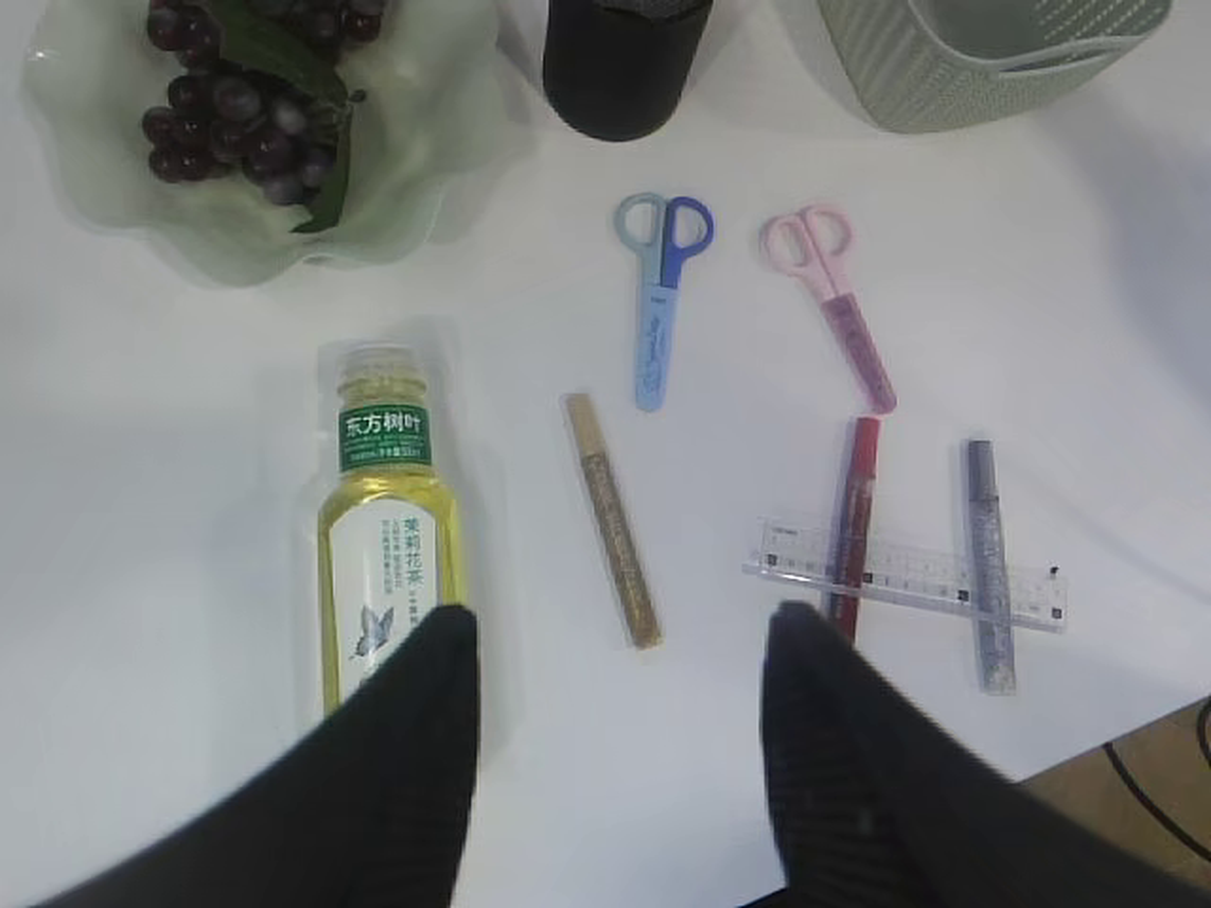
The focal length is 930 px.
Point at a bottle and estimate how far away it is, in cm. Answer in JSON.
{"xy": [388, 521], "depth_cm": 39.4}
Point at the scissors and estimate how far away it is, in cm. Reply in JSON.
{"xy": [663, 256], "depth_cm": 49.9}
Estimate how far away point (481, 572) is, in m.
0.453
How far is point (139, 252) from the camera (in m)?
0.469
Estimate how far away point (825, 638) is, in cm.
10.6
